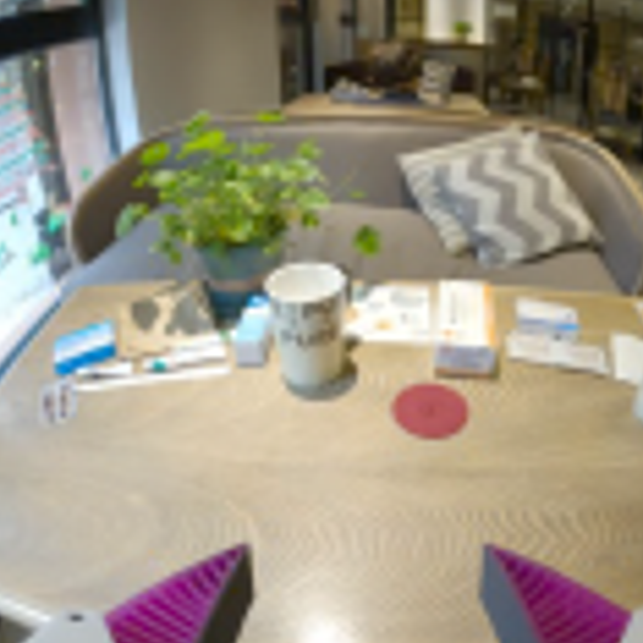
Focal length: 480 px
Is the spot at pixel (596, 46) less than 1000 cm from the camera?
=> Yes.
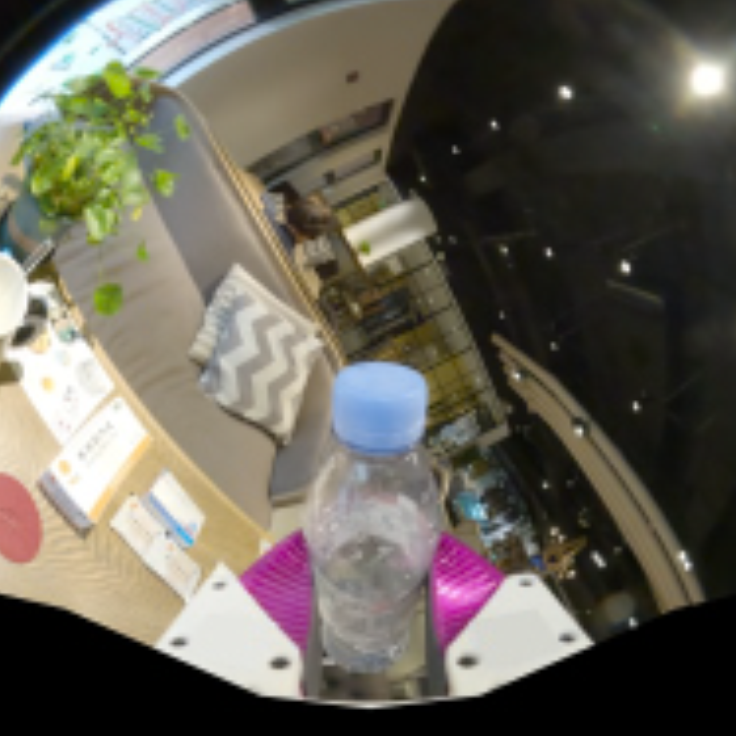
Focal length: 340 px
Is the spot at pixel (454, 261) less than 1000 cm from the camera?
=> Yes.
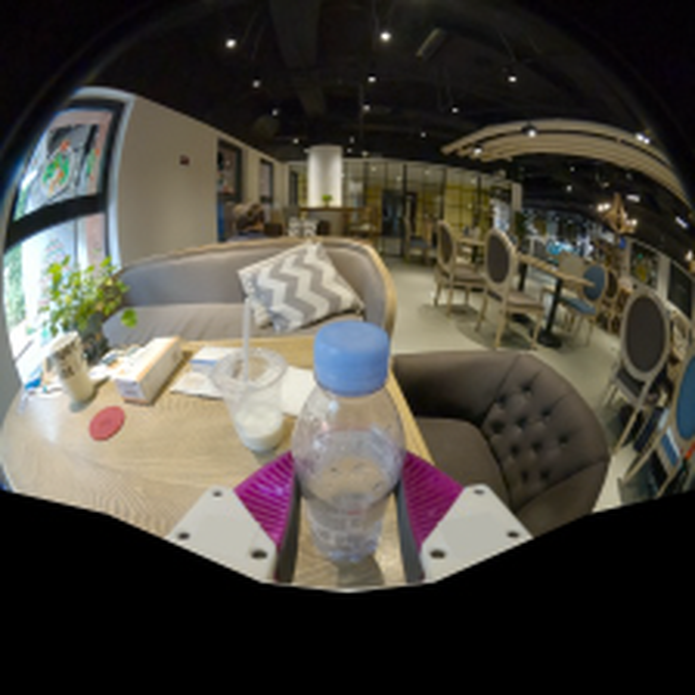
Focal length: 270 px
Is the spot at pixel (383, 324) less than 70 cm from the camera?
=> No.
